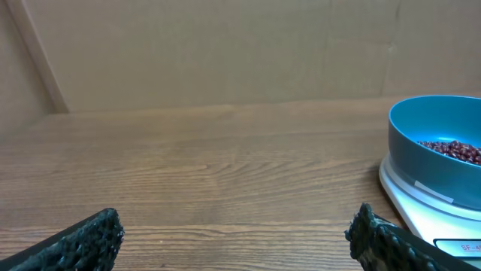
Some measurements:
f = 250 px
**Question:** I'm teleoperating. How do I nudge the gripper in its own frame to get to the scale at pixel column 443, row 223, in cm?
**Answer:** It needs 21.0 cm to the right, 11.8 cm down and 11.5 cm forward.

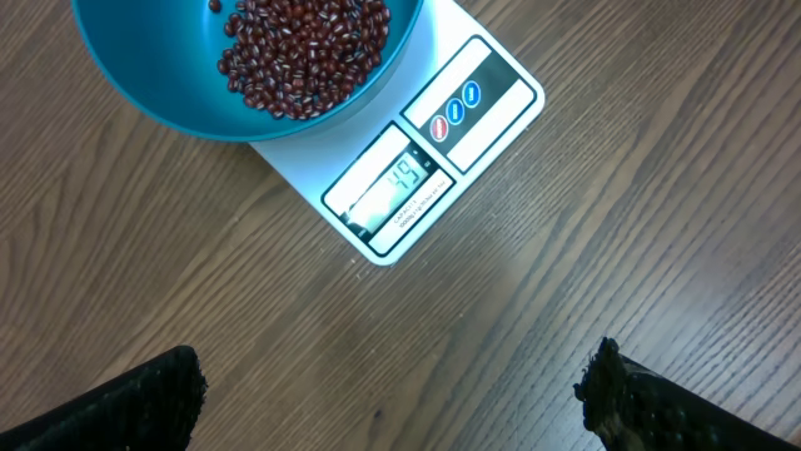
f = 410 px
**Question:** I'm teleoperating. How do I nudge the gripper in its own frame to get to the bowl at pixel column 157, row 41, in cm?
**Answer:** It needs 13.5 cm to the left, 6.6 cm up and 17.4 cm forward.

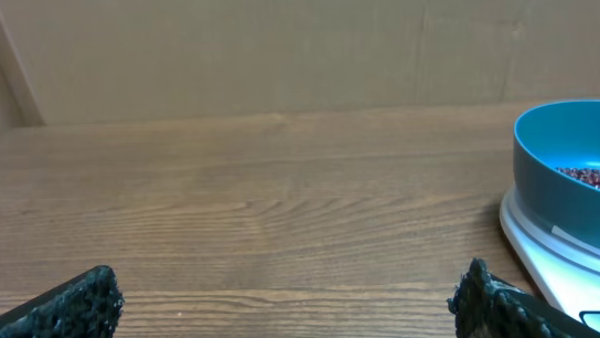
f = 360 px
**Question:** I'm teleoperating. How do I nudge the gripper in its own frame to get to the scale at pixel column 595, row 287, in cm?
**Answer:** It needs 21.1 cm to the right, 11.8 cm down and 11.5 cm forward.

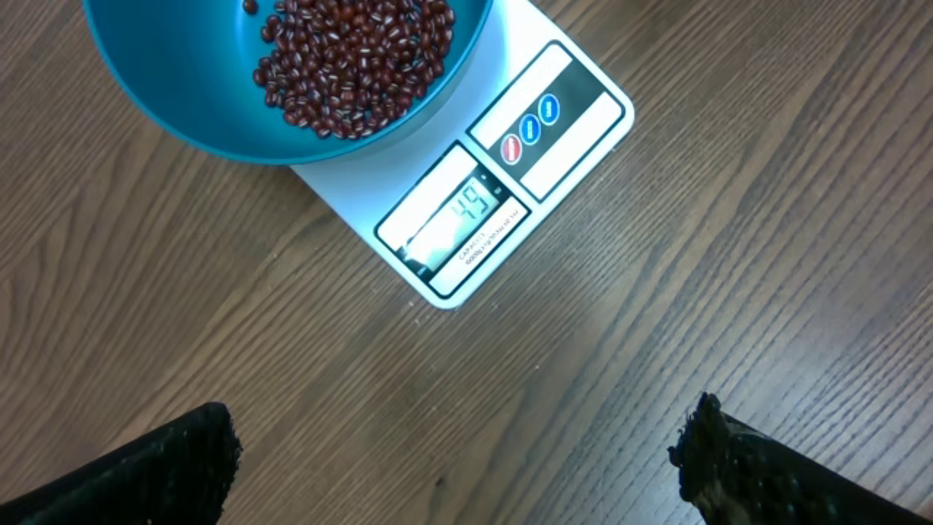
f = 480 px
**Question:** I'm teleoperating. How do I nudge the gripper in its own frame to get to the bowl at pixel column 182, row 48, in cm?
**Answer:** It needs 13.5 cm to the left, 6.6 cm up and 17.4 cm forward.

